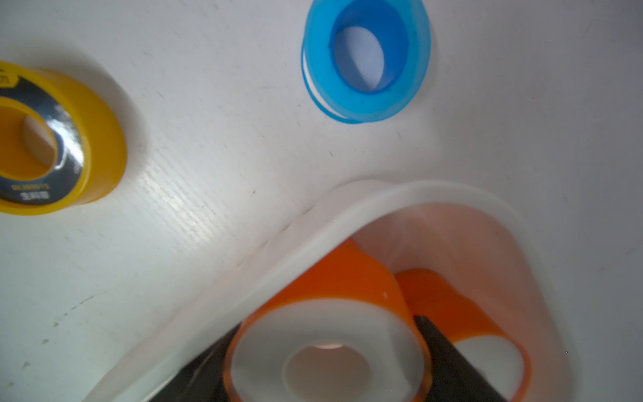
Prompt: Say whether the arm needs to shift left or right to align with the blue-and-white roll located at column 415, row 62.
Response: right

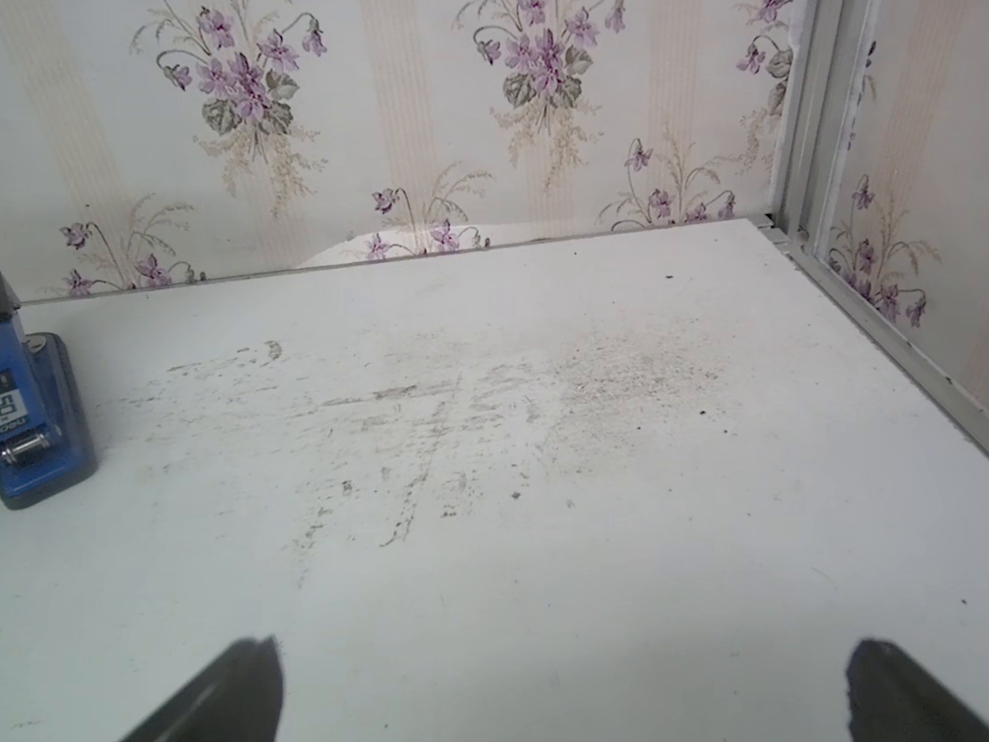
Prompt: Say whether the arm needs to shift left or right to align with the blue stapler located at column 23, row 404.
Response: left

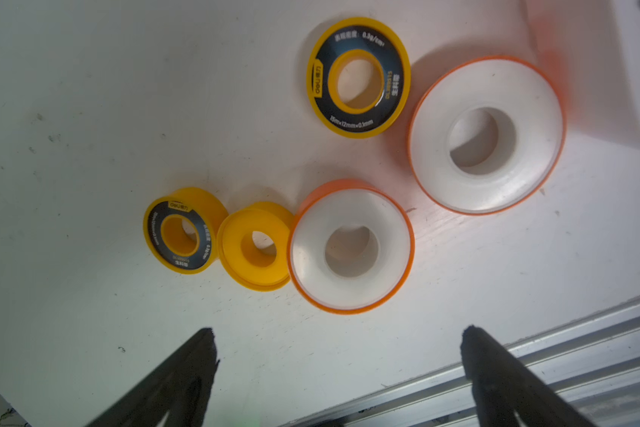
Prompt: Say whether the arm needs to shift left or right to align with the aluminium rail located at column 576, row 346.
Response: right

